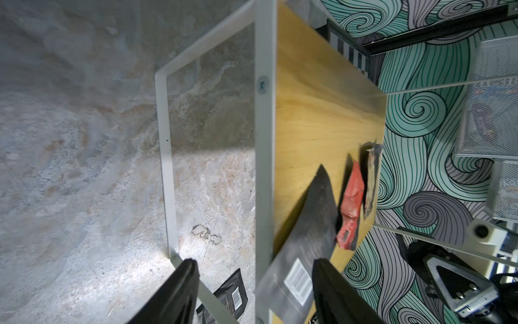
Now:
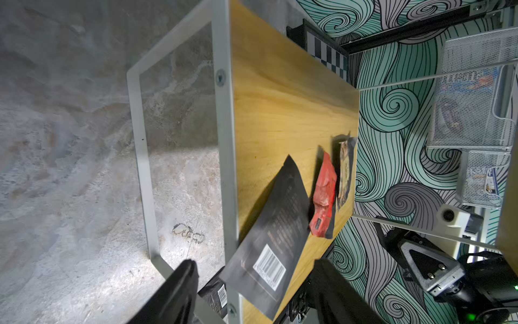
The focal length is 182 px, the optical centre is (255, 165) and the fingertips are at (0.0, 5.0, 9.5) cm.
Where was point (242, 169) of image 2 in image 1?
[279, 180]
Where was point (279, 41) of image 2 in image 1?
[319, 46]
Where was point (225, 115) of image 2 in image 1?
[266, 123]
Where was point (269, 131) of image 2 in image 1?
[305, 139]
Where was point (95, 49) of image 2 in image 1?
[126, 51]
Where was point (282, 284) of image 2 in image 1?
[309, 300]
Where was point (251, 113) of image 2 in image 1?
[290, 122]
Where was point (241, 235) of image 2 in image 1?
[275, 248]
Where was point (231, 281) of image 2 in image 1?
[263, 295]
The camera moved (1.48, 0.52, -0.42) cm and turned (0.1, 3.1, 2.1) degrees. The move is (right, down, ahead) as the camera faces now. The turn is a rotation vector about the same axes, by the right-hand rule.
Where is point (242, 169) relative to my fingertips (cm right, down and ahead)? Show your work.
Match in image 1: (279, 180)
Lens distortion: small
Corrected for the turn = (279, 180) rotated by (-0.1, -3.1, -2.1) degrees = (270, 180)
Disparity in x = 270 - 242 = 28 px
Pixels from centre = 270 - 255 = 15 px
Depth = (focal length * move right - pixels from centre * move ahead) / disparity = (182 * 1.48 - 15 * (-0.42)) / 28 = (269.36 - (-6.3)) / 28 = 275.66 / 28 = 9.8 cm
Right of the camera = (x - centre x) * depth / focal length = (242 - 255) * 9.8 / 182 = -0.7 cm
Down from the camera = (y - centre y) * depth / focal length = (169 - 165) * 9.8 / 182 = 0.2 cm
Offset = (right, down, depth) - fingertips = (-0.7, 0.2, 9.8) - (0.0, 5.0, 9.5) = (-0.7, -4.8, 0.3) cm
Between the fingers? no
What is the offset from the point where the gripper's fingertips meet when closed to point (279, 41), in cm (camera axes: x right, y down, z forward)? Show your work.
Match in image 1: (319, 46)
Lens distortion: small
Corrected for the turn = (319, 46) rotated by (-0.1, -3.1, -2.1) degrees = (304, 46)
Disparity in x = 304 - 279 = 25 px
Pixels from centre = 304 - 255 = 49 px
Depth = (focal length * move right - pixels from centre * move ahead) / disparity = (182 * 1.48 - 49 * (-0.42)) / 25 = (269.36 - (-20.58)) / 25 = 289.94 / 25 = 11.6 cm
Right of the camera ≈ 1.5 cm
Down from the camera ≈ -7.4 cm
Offset = (right, down, depth) - fingertips = (1.5, -7.4, 11.6) - (0.0, 5.0, 9.5) = (1.5, -12.4, 2.1) cm
Between the fingers? no
